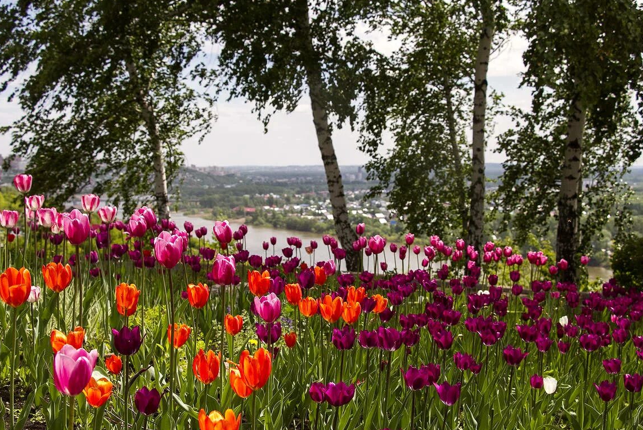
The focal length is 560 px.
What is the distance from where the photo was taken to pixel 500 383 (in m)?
2.87

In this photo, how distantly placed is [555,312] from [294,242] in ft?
7.52

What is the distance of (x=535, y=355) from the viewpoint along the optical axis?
3.51 m

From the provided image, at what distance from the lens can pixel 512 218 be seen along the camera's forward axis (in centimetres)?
1231

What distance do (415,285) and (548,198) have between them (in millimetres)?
8386

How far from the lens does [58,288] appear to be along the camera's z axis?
2.16 meters

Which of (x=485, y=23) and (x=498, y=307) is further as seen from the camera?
(x=485, y=23)

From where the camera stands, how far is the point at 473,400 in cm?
260

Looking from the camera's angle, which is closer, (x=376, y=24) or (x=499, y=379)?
(x=499, y=379)

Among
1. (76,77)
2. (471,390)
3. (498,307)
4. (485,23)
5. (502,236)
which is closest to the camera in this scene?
(471,390)

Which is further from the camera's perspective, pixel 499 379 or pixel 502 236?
pixel 502 236

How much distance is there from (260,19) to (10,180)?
266 inches

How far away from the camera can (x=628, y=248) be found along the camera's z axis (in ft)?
28.7

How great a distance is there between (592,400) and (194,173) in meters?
12.4

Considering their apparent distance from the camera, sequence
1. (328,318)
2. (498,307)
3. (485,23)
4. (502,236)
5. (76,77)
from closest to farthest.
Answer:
(328,318) → (498,307) → (485,23) → (76,77) → (502,236)

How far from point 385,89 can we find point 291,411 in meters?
7.25

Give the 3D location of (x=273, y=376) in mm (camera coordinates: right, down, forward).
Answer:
(-210, 702, 2452)

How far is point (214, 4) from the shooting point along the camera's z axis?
27.2 ft

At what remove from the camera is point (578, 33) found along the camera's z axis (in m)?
6.61

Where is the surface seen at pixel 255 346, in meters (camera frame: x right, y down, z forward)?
(-0.41, 0.82, 3.50)

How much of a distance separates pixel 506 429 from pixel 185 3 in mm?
8767

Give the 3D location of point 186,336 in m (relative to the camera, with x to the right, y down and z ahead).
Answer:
(-0.52, 0.47, 2.18)

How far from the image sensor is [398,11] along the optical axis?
10276 mm
